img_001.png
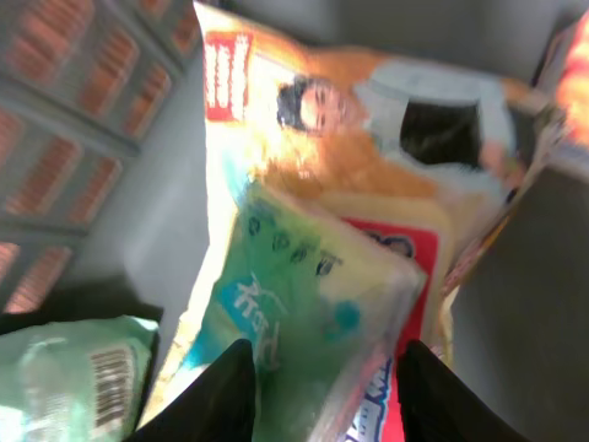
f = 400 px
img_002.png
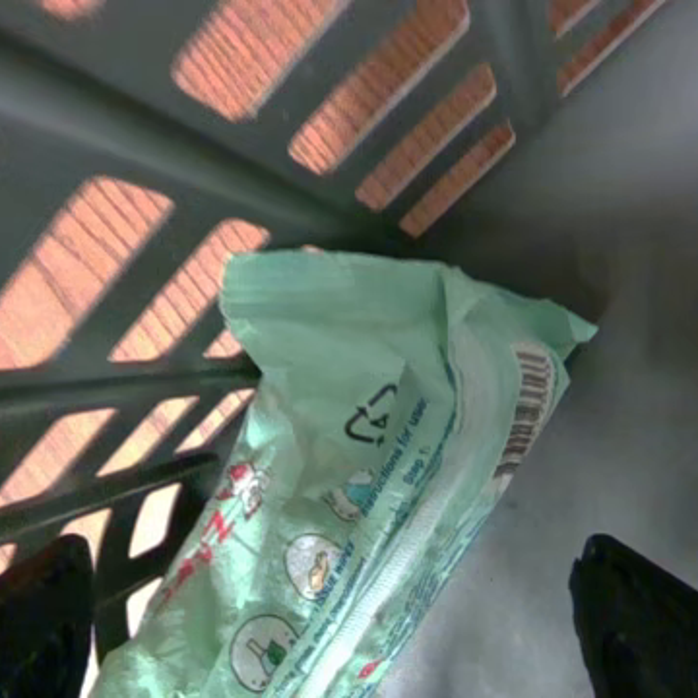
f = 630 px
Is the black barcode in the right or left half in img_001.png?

left

